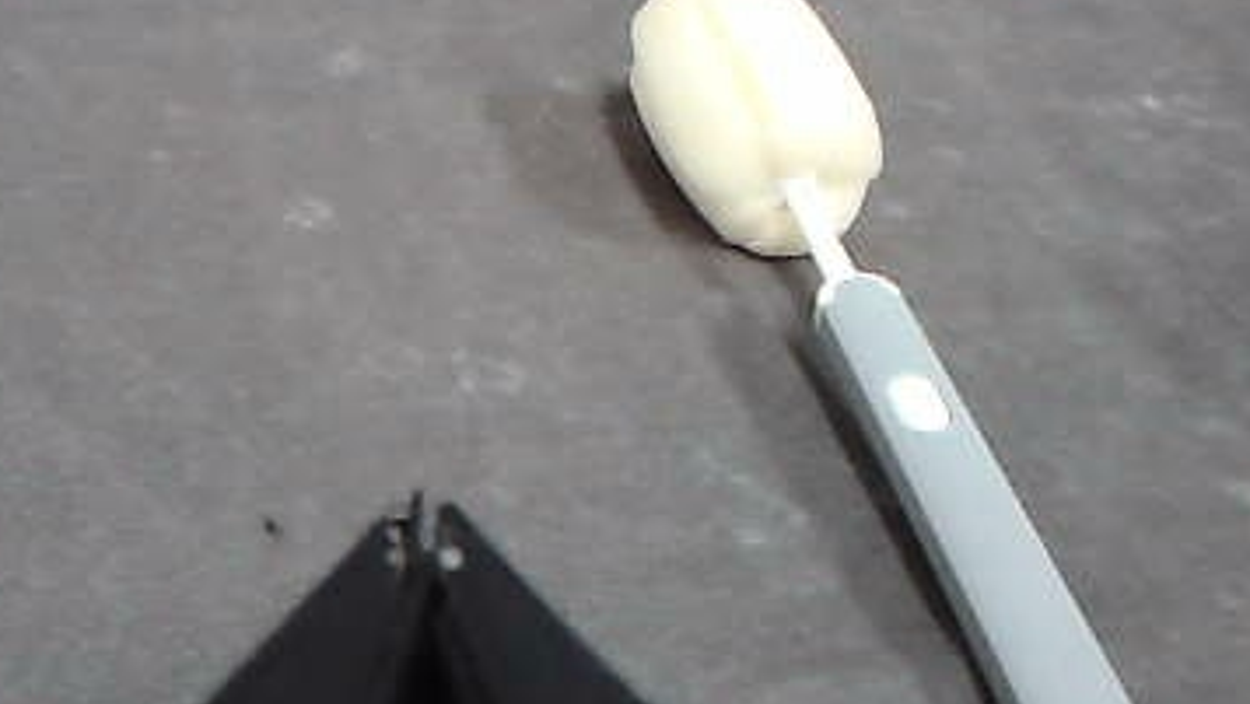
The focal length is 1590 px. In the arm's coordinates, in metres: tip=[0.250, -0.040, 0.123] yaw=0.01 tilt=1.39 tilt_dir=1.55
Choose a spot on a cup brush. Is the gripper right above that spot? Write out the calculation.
Cup brush: pixel (922, 425)
Going straight down, the gripper lands: below the picture
Gap right in the picture ≈ 0.113 m
Gap up in the picture ≈ 0.156 m
Picture right, in the arm's axes = (cos(yaw), sin(yaw)) = (cos(0.01), sin(0.01)) = (1.000, 0.010)
Picture up, in the arm's axes = (-sin(yaw), cos(yaw)) = (-0.010, 1.000)
Move = gap right × picture right + gap up × picture up = 0.113 × (1.000, 0.010) + 0.156 × (-0.010, 1.000) = (0.111, 0.157) m
Target = tip + move = (0.250, -0.040) + (0.111, 0.157) = (0.361, 0.117) m
Length of the move = √(0.111² + 0.157²) = 0.192 m
Lined up (within 0.02 m)? 0.192 ≥ 0.02, so no
